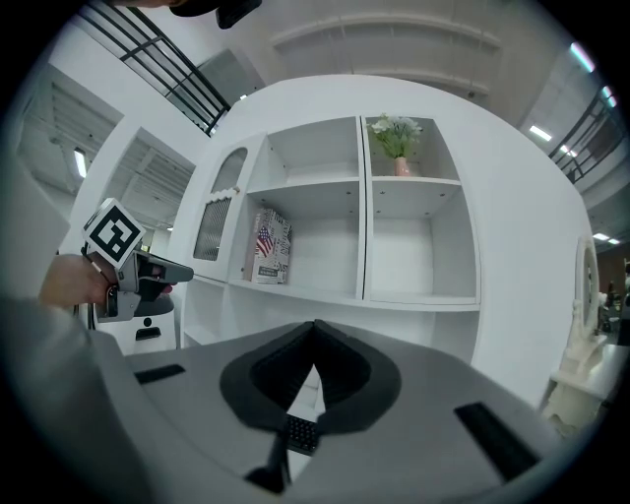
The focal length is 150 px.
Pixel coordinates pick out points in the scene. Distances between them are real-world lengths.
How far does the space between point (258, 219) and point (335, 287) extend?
0.39 meters

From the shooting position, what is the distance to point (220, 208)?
503 millimetres

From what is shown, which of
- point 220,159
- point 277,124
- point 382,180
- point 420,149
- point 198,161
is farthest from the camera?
point 198,161

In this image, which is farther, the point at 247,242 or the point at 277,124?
the point at 277,124

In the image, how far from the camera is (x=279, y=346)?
0.228 ft

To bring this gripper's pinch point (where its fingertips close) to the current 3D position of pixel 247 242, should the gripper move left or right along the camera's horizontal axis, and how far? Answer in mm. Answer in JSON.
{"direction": "left", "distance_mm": 236}

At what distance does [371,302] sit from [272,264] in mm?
347

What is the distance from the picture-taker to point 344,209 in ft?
1.75

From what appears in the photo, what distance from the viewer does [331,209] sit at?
0.54 m

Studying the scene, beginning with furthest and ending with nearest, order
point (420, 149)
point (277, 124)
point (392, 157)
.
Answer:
point (277, 124)
point (420, 149)
point (392, 157)

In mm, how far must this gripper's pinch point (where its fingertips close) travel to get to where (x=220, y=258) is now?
444

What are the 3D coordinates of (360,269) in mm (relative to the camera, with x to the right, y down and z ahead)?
(100, 43, 320)

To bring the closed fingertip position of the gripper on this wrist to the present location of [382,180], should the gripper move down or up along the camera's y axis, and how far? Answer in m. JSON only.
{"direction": "up", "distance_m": 0.233}

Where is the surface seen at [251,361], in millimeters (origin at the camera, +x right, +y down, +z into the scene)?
(-28, 49, 53)

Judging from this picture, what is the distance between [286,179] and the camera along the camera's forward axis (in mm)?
734

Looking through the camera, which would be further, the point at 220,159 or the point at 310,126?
the point at 220,159

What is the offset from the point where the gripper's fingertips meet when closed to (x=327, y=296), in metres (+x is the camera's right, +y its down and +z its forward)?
(0.033, 0.054, 0.221)

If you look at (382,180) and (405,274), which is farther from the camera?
(405,274)

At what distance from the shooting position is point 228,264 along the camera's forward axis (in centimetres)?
42.3

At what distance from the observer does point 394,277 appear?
0.50 m

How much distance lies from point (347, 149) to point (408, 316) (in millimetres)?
719

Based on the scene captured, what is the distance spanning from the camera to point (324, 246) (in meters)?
0.60

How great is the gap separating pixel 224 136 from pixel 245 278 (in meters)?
1.59

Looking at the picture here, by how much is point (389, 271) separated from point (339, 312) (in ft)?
0.79

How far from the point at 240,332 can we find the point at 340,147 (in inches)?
33.22

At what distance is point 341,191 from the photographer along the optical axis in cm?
42.5

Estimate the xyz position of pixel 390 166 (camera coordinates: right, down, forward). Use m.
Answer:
(0.341, -0.380, 0.586)
